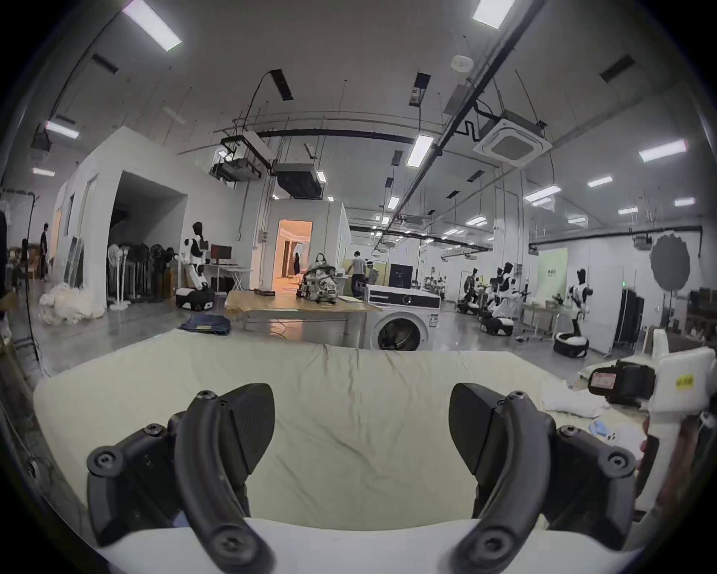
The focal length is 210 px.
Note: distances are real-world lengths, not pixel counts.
<question>How much distance lies between the spot at pixel (223, 288) and the spot at pixel (305, 244), point to point?</question>
<answer>9.7 feet</answer>
<question>is the spot at pixel (474, 153) nearer to camera compared to the spot at pixel (370, 343)
(Y/N)</question>
<answer>N</answer>
<question>Estimate, in the real 3D scene, the distance from the spot at pixel (194, 243) to the spot at pixel (474, 153).</question>
<answer>26.0 feet</answer>
<question>Is the spot at pixel (486, 377) nearer the camera than the spot at pixel (223, 288), or is it the reverse?</question>
<answer>the spot at pixel (486, 377)</answer>
